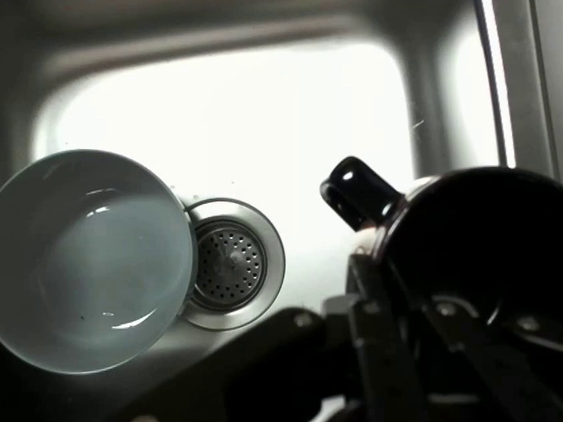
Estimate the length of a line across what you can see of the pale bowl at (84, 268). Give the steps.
Real span ≈ 18.0 cm
Edge pixels: (15, 355), (147, 169)
Span in the image = √((147 − 15)² + (355 − 169)²) = 228 px
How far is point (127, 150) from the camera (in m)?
0.461
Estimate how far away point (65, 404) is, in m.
0.430
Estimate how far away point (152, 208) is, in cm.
44.8
